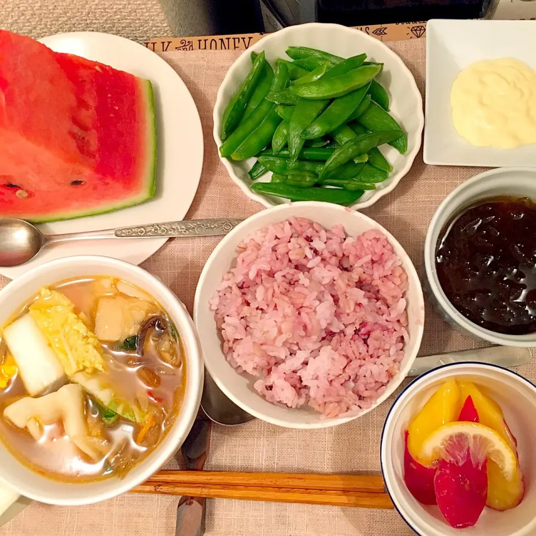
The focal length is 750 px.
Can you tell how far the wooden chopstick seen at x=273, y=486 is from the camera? Somewhere near 408 mm.
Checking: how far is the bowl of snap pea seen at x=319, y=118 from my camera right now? The depth is 432 mm.
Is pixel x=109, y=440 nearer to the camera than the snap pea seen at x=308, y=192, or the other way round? It looks like pixel x=109, y=440 is nearer.
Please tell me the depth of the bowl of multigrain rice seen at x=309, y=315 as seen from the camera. 391 mm, roughly.
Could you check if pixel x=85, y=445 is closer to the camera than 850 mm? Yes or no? Yes
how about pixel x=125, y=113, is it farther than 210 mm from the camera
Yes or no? Yes
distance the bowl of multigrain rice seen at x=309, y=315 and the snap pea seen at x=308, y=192 My estimate is 82 mm.
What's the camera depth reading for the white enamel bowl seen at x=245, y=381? Estimated at 407 mm.
